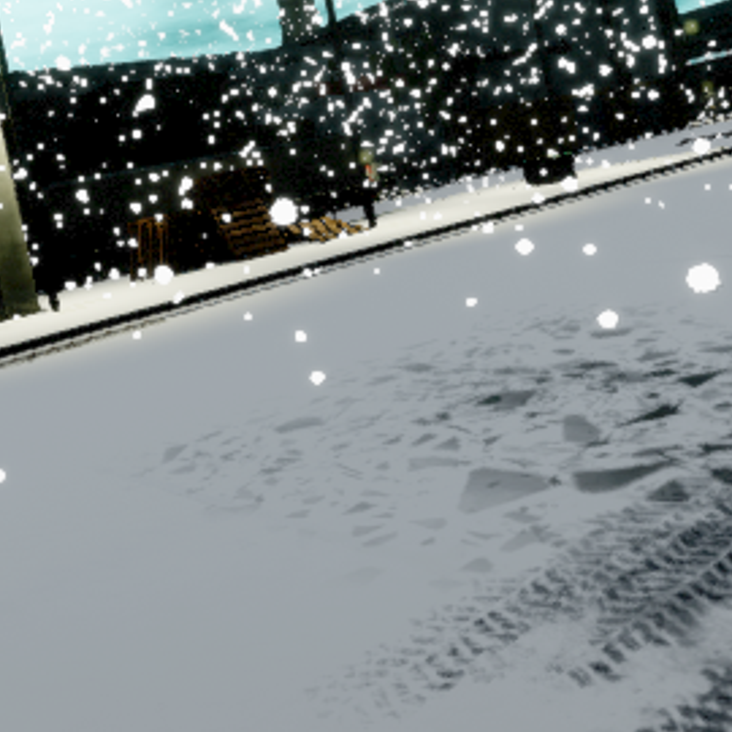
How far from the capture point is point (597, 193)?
27.4 metres

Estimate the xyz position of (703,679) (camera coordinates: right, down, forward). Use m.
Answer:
(1.16, 1.09, 3.58)

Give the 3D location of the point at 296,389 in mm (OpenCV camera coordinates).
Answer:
(-764, 198, 9123)

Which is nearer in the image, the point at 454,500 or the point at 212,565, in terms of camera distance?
the point at 212,565

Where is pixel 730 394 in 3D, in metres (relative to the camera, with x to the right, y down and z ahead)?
(2.48, 0.13, 6.73)

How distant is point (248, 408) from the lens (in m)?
8.67

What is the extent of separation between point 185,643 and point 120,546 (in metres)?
1.50

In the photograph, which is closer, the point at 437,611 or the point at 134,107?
the point at 437,611

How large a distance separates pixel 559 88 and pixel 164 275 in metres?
77.3

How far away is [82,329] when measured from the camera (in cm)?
1622

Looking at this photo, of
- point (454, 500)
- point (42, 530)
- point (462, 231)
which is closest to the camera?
point (454, 500)

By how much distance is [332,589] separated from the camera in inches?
182

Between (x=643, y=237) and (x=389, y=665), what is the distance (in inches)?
526

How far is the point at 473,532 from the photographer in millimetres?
5081

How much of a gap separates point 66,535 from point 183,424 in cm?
260

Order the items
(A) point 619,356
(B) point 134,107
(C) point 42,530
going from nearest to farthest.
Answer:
1. (C) point 42,530
2. (A) point 619,356
3. (B) point 134,107

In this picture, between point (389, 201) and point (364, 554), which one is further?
point (389, 201)

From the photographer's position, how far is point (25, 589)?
5.18 metres

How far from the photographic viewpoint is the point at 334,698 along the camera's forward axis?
12.3 ft

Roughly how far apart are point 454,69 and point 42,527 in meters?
67.1

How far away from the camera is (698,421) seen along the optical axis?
6287mm

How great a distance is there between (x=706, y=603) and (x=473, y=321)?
283 inches

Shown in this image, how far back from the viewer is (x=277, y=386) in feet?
30.9
